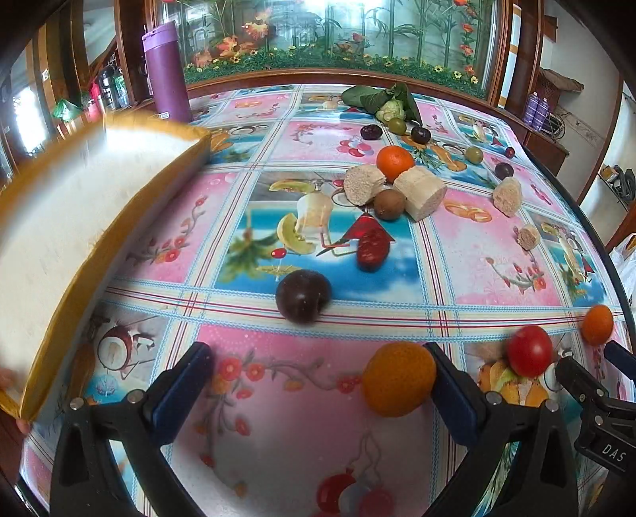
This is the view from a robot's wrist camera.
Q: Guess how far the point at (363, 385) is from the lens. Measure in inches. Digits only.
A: 3.6
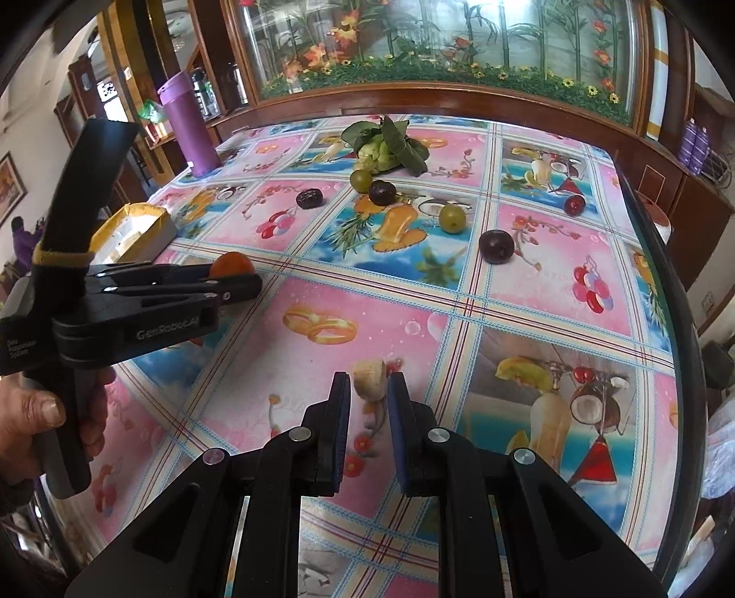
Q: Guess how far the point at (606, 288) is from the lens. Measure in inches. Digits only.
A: 6.4
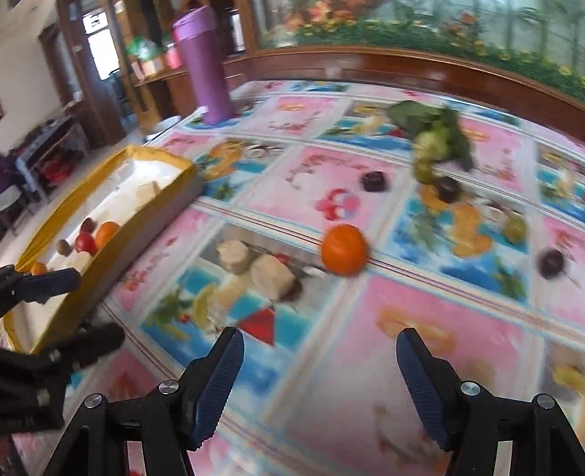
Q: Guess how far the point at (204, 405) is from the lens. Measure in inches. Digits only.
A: 2.7
